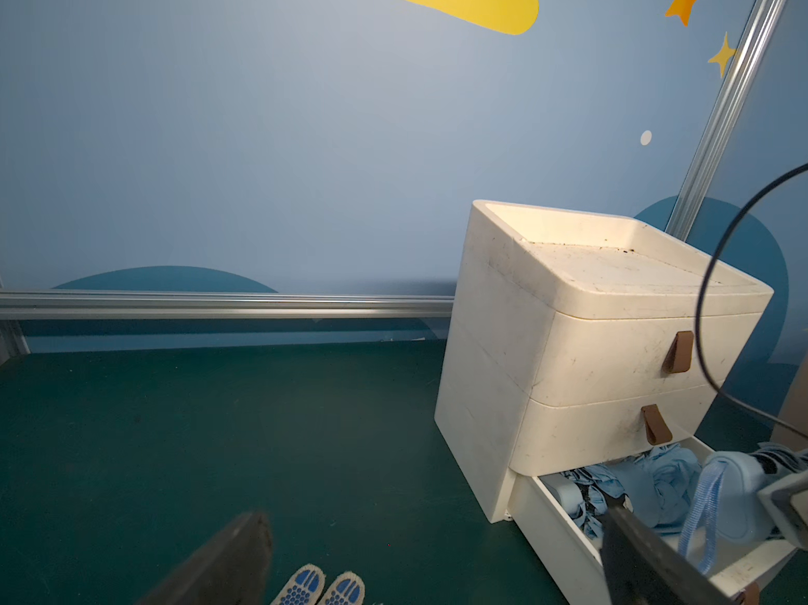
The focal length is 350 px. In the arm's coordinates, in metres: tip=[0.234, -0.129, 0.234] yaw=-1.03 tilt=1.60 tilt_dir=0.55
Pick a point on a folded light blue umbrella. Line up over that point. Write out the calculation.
Folded light blue umbrella: pixel (660, 483)
Where the gripper would land: below the image
Gap right in the image ≈ 0.256 m
Gap up in the image ≈ 0.189 m
Image right, in the arm's axes = (cos(yaw), sin(yaw)) = (cos(-1.03), sin(-1.03)) = (0.515, -0.857)
Image up, in the arm's axes = (-sin(yaw), cos(yaw)) = (0.857, 0.515)
Move = gap right * image right + gap up * image up = 0.256 * (0.515, -0.857) + 0.189 * (0.857, 0.515) = (0.294, -0.122) m
Goal = tip + move = (0.234, -0.129) + (0.294, -0.122) = (0.528, -0.251) m
Length of the move = sqrt(0.294^2 + (-0.122)^2) = 0.318 m
Already lined up (within 0.02 m)? 0.318 >= 0.02, so no
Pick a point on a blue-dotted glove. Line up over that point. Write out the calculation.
Blue-dotted glove: pixel (318, 586)
Where the gripper would land: below the image
Gap right in the image ≈ -0.058 m
Gap up in the image ≈ 0.105 m
Image right, in the arm's axes = (cos(yaw), sin(yaw)) = (cos(-1.03), sin(-1.03)) = (0.515, -0.857)
Image up, in the arm's axes = (-sin(yaw), cos(yaw)) = (0.857, 0.515)
Move = gap right * image right + gap up * image up = -0.058 * (0.515, -0.857) + 0.105 * (0.857, 0.515) = (0.060, 0.104) m
Goal = tip + move = (0.234, -0.129) + (0.060, 0.104) = (0.294, -0.025) m
Length of the move = sqrt(0.060^2 + 0.104^2) = 0.120 m
Already lined up (within 0.02 m)? 0.120 >= 0.02, so no
